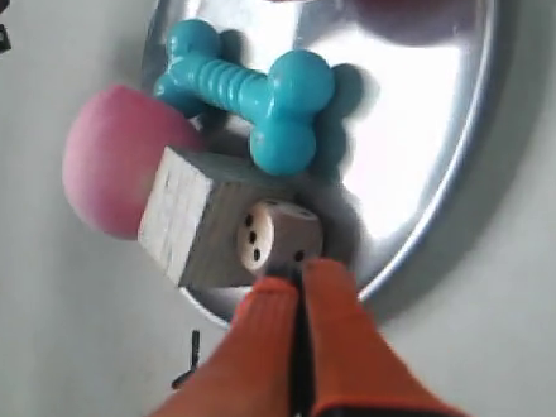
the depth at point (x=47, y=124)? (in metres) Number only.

0.610

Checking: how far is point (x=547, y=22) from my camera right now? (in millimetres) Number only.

208

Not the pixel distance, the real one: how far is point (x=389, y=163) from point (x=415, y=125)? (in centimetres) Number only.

2.0

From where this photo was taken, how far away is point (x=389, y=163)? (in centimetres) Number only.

25.9

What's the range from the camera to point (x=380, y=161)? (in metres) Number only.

0.263

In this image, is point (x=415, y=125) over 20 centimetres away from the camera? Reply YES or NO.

YES

